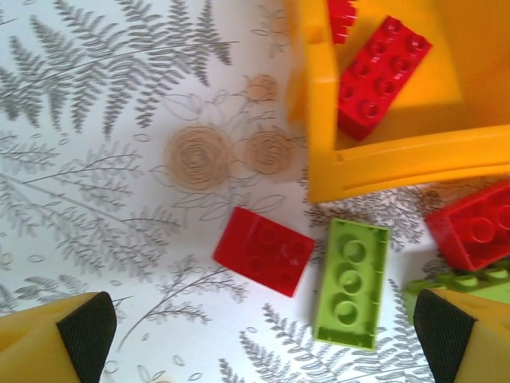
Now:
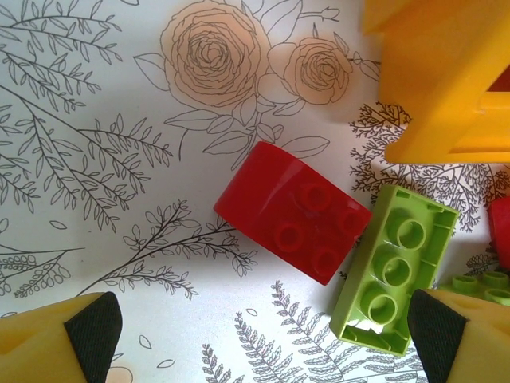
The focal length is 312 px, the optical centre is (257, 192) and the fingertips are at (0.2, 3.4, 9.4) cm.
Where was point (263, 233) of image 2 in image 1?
[242, 266]
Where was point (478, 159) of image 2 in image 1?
[370, 190]
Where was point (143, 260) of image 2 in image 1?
[171, 299]
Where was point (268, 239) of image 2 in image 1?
[245, 270]
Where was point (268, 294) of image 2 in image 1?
[261, 314]
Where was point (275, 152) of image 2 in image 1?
[242, 211]
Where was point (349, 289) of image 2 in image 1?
[318, 300]
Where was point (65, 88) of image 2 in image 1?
[113, 197]
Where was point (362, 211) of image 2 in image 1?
[305, 240]
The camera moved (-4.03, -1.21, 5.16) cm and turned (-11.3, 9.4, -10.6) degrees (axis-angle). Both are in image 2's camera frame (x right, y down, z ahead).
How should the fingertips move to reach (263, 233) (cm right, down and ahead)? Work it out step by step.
Same point in image 1: (242, 266)
Lens distortion: small
With the camera's turn undone = (242, 266) rotated by (11.3, -9.4, 10.6) degrees = (183, 196)
Shift in x = 183 - 263 = -80 px
Pixels from centre = 183 - 257 = -74 px
Depth = (focal length × move right - pixels from centre × move ahead) / shift = (312 × (-4.03) - (-74) × 5.16) / (-80) = (-1257.36 - (-381.84)) / (-80) = -875.52 / (-80) = 10.9 cm
Right of the camera = (x - centre x) × depth / focal length = (263 - 257) × 10.9 / 312 = 0.2 cm
Down from the camera = (y - centre y) × depth / focal length = (233 - 192) × 10.9 / 312 = 1.4 cm
From the fingertips = (right, down, depth) - fingertips = (0.2, 1.4, 10.9) - (0.2, 3.4, 9.4) = (0.0, -2.0, 1.5) cm
Is that point where the fingertips would close? no
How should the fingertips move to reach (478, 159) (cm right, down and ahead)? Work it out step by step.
Same point in image 1: (370, 190)
Lens distortion: small
With the camera's turn undone = (370, 190) rotated by (11.3, -9.4, 10.6) degrees = (320, 145)
Shift in x = 320 - 478 = -158 px
Pixels from centre = 320 - 257 = 63 px
Depth = (focal length × move right - pixels from centre × move ahead) / shift = (312 × (-4.03) - 63 × 5.16) / (-158) = (-1257.36 - 325.08) / (-158) = -1582.44 / (-158) = 10.0 cm
Right of the camera = (x - centre x) × depth / focal length = (478 - 257) × 10.0 / 312 = 7.1 cm
Down from the camera = (y - centre y) × depth / focal length = (159 - 192) × 10.0 / 312 = -1.1 cm
From the fingertips = (right, down, depth) - fingertips = (7.1, -1.1, 10.0) - (0.2, 3.4, 9.4) = (6.9, -4.5, 0.6) cm
Is that point where the fingertips would close? no
